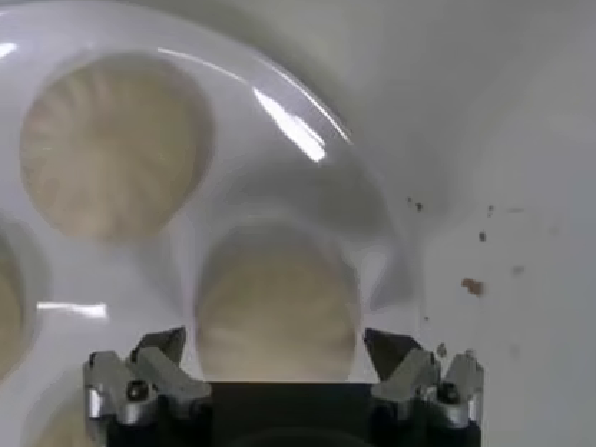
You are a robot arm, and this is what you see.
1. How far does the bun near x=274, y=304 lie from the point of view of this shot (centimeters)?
around 22.9 cm
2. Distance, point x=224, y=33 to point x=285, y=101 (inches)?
around 2.0 in
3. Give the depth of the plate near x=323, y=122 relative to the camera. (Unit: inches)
around 9.5 in
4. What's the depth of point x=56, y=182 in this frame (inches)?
around 8.1 in
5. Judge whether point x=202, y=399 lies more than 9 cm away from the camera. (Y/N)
Y
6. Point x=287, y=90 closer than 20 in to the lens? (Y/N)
Y
